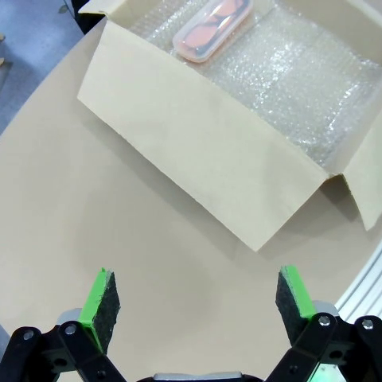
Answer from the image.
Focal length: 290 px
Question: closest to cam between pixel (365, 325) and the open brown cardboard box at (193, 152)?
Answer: Pixel (365, 325)

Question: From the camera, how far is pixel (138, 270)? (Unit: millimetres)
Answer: About 391 mm

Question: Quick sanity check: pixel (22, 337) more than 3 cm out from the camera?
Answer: Yes

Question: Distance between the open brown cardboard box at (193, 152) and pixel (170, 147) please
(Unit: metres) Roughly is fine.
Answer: About 0.03 m

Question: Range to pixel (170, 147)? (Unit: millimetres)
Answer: About 357 mm

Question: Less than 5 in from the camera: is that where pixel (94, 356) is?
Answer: Yes

